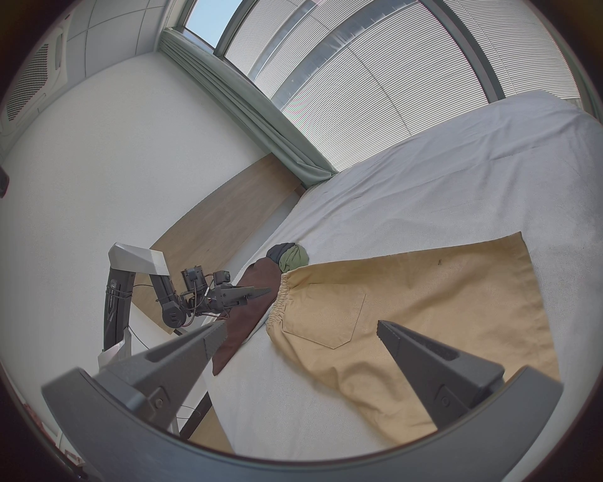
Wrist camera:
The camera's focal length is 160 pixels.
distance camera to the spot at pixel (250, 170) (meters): 1.17
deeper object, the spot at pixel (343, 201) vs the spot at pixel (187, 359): spot at pixel (343, 201)
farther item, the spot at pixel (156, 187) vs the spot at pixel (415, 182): spot at pixel (156, 187)
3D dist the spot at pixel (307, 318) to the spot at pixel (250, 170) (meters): 1.19
